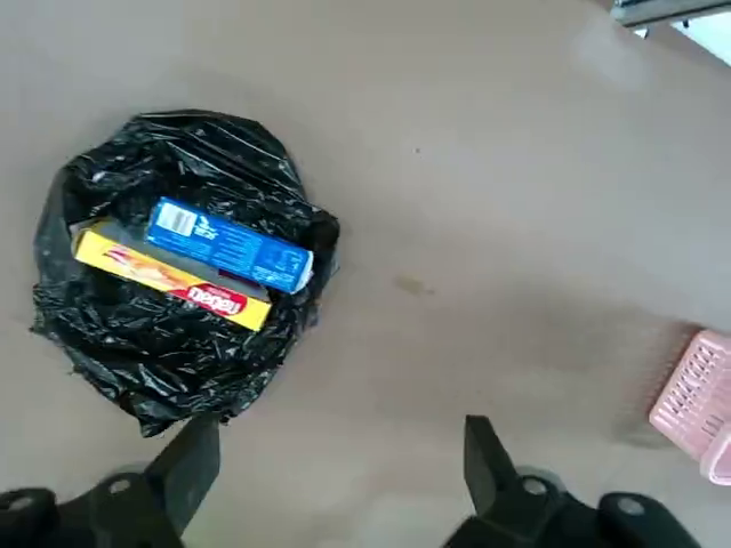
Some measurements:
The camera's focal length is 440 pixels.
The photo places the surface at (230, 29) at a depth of 48 centimetres.
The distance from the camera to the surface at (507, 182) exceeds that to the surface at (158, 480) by 54 centimetres.
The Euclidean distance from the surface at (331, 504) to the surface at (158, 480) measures 73 centimetres.
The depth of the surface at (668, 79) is 67 centimetres.
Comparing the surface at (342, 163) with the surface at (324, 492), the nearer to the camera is the surface at (342, 163).
